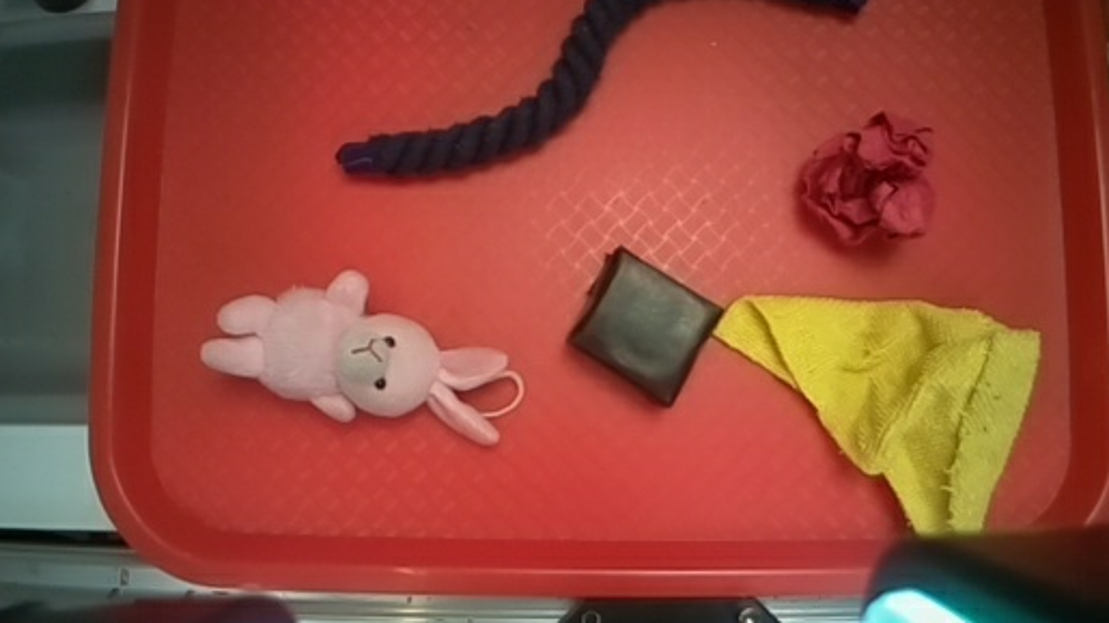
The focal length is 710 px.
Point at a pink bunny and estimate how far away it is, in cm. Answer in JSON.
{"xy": [358, 356], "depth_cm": 22.5}
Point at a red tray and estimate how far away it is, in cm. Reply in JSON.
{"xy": [595, 481], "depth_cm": 25.6}
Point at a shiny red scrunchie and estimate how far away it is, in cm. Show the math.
Location: (871, 184)
Edges: (797, 182), (926, 177)
Span in pixels = √((926 − 797)² + (182 − 177)²) = 129 px
Real span ≈ 4.4 cm
Distance = focal length × real span ÷ span in pixels = 710 × 4.4 ÷ 129 = 24.2 cm
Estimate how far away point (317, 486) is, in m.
0.256
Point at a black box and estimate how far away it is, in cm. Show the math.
Location: (647, 324)
Edges: (591, 295), (694, 359)
Span in pixels = √((694 − 591)² + (359 − 295)²) = 121 px
Real span ≈ 4.1 cm
Distance = focal length × real span ÷ span in pixels = 710 × 4.1 ÷ 121 = 24.1 cm
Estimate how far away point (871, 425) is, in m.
0.255
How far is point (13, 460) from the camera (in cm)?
25.7
